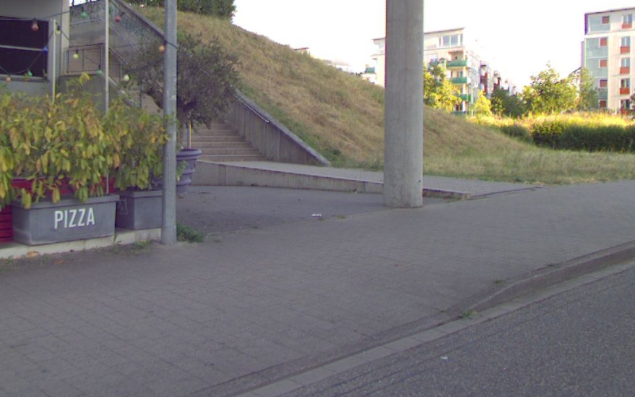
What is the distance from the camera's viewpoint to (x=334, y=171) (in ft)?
53.9

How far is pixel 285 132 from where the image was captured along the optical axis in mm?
19755

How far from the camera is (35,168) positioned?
6.80m

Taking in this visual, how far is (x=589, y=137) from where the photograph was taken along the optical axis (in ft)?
115

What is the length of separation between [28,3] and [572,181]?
51.7 ft

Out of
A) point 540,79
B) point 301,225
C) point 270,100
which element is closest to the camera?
point 301,225

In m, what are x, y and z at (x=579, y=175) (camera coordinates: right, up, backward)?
(5.77, 0.55, -17.06)

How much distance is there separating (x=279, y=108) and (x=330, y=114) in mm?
2053

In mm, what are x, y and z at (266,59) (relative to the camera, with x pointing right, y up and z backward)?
(-1876, 4923, -26159)

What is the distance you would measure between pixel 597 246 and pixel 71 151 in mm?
5586

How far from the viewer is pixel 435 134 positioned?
27.1 meters

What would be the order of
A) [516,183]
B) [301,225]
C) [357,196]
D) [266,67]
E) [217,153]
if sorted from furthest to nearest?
[266,67] > [217,153] > [516,183] > [357,196] > [301,225]

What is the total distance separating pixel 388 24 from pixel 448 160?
10.4 metres

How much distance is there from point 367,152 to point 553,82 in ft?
189

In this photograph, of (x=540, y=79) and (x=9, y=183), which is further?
(x=540, y=79)

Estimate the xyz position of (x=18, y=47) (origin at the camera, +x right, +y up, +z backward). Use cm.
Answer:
(-911, 438, -2063)

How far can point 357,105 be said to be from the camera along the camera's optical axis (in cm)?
2657

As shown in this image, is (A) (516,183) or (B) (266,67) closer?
(A) (516,183)

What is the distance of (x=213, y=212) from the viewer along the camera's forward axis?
1022 cm

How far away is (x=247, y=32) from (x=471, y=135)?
982 centimetres

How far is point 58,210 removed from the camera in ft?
22.4

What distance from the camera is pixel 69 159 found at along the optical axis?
6669 mm

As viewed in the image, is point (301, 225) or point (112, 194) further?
point (301, 225)
